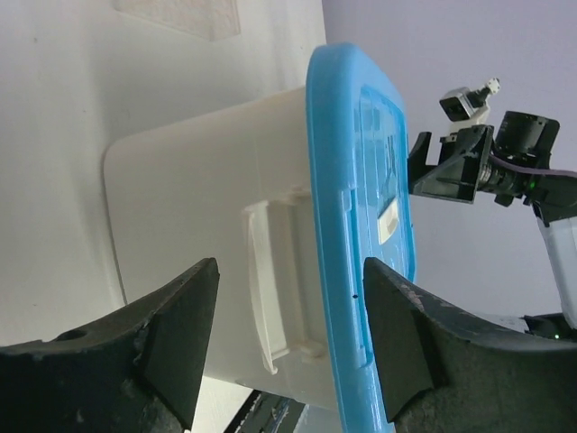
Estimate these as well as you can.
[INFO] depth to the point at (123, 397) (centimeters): 6.6
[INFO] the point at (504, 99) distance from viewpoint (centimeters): 75.4
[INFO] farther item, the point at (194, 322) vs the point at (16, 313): point at (16, 313)
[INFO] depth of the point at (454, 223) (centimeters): 84.2
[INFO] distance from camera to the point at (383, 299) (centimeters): 11.5
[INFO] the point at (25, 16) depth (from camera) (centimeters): 20.8
